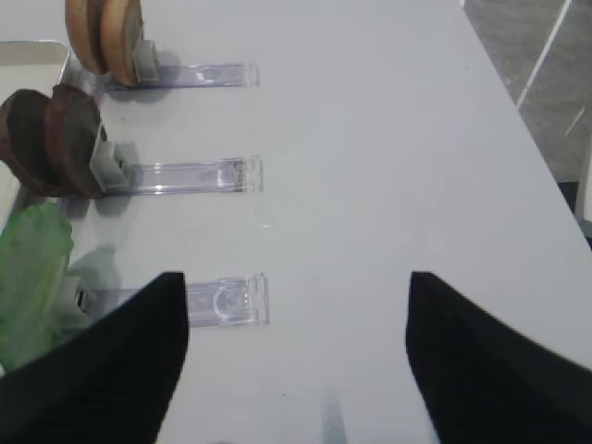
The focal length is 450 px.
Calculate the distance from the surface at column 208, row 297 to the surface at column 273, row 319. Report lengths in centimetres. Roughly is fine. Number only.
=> 5
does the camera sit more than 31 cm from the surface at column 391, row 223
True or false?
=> true
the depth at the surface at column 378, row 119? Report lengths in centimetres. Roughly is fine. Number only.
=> 47
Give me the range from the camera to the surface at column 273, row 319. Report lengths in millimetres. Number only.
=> 336
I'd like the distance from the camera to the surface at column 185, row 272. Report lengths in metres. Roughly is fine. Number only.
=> 0.36
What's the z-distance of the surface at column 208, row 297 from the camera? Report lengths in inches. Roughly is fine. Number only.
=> 14
